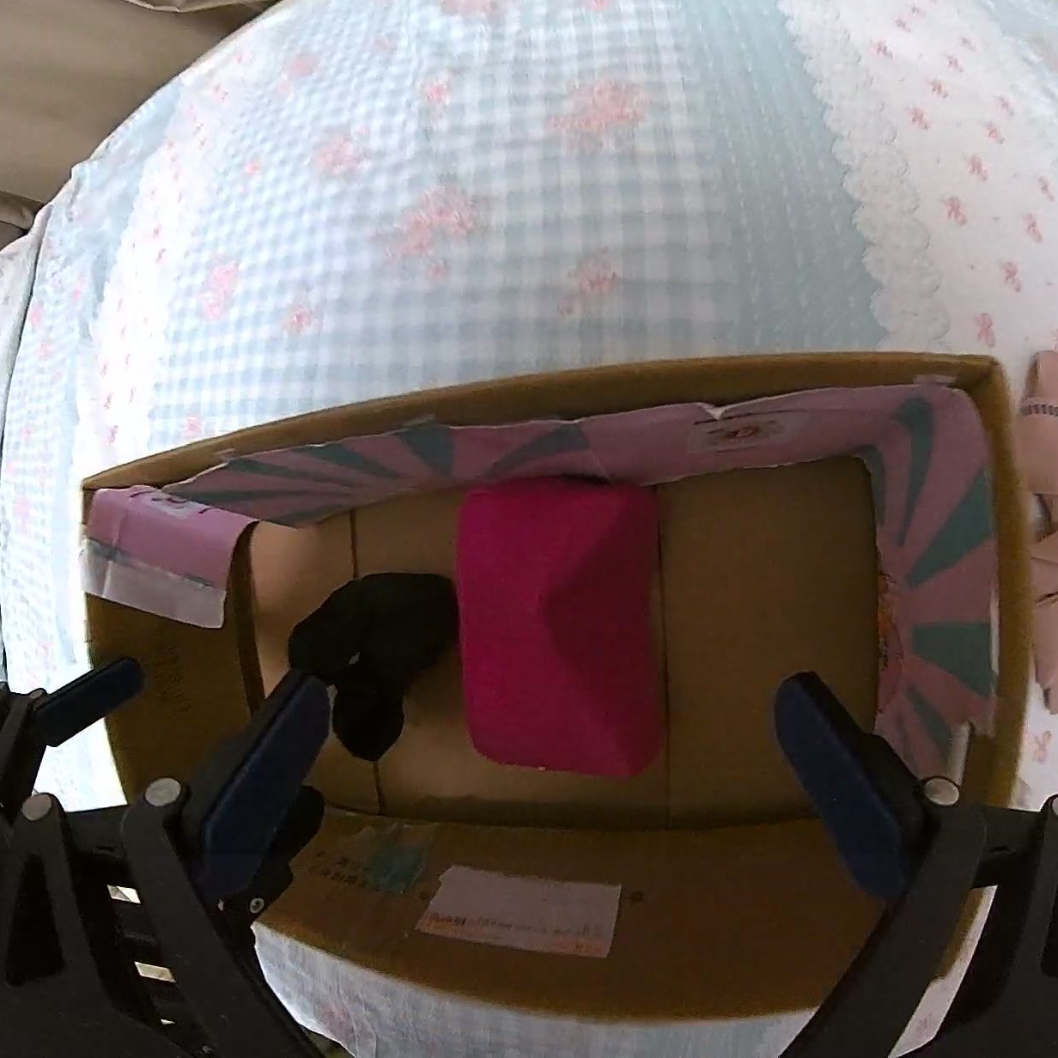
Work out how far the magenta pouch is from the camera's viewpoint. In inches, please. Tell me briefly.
Maybe 6.3 inches.

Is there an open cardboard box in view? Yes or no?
Yes

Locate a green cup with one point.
This image doesn't seem to have a green cup in it.

